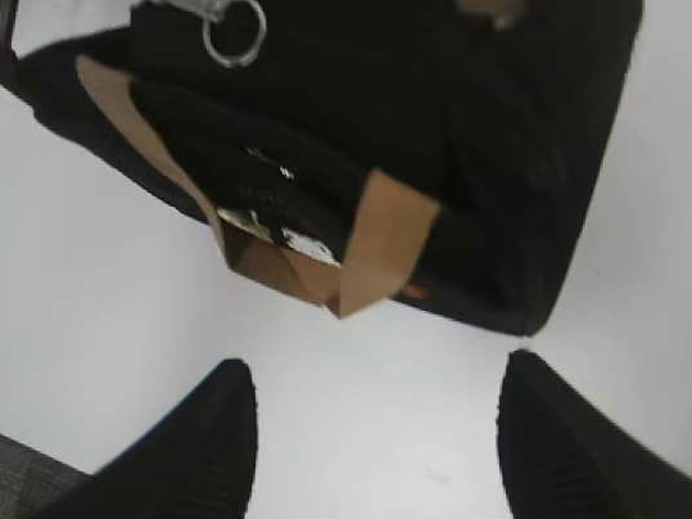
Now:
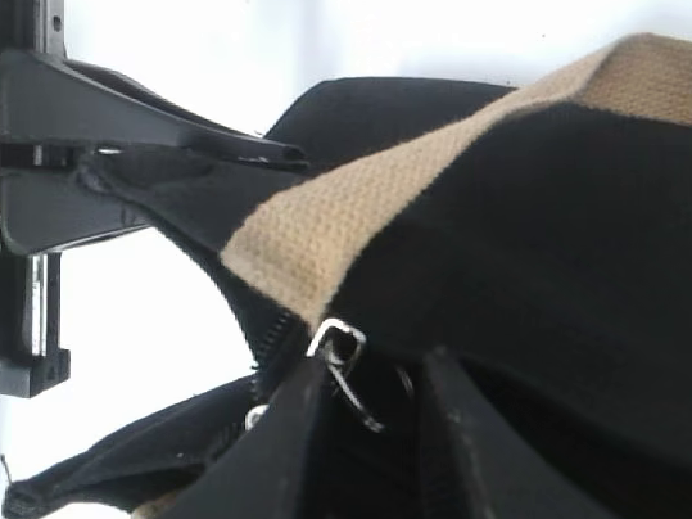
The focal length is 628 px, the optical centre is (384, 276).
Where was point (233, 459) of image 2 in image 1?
on the gripper
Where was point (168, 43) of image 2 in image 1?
out of view
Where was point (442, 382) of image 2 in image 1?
on the gripper
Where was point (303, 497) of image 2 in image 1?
on the gripper
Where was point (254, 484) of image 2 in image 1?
on the gripper
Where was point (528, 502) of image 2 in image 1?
on the gripper
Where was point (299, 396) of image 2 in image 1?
on the gripper
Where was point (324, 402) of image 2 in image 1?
on the gripper
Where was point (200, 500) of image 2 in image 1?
on the gripper
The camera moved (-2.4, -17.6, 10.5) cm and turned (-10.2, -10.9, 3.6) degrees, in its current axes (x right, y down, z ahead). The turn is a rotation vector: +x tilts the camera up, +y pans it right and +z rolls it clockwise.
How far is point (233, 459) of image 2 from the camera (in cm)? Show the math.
In image 1: it moves with the camera, so can't triangulate
Depth by eye: about 8.3 cm
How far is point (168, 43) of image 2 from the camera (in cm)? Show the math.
In image 1: out of view, so can't triangulate
Depth by eye: about 34.4 cm
